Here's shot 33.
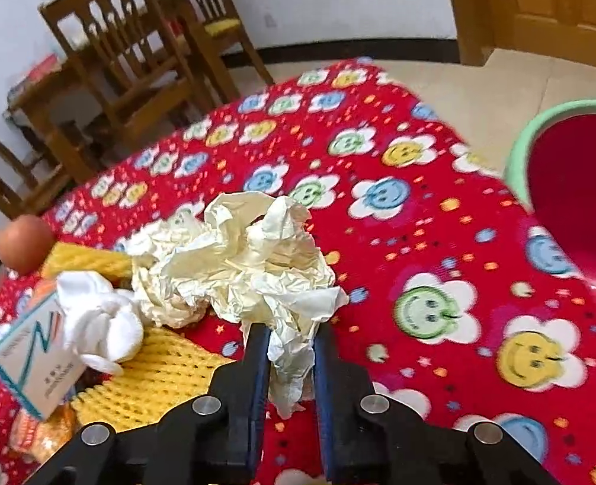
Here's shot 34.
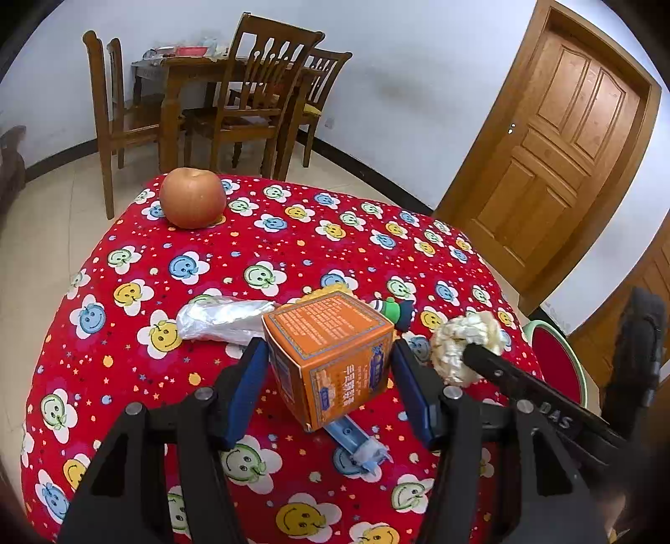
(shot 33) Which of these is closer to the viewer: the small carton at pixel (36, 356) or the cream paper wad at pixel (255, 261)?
The cream paper wad
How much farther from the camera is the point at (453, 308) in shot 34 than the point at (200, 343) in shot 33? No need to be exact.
9 cm
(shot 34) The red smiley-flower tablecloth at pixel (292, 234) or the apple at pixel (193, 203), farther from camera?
The red smiley-flower tablecloth
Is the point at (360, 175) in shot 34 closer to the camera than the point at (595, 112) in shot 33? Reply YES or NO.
NO
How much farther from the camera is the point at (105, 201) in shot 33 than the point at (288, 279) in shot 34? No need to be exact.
14 cm
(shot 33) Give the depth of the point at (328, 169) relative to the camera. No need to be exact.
Around 26 cm
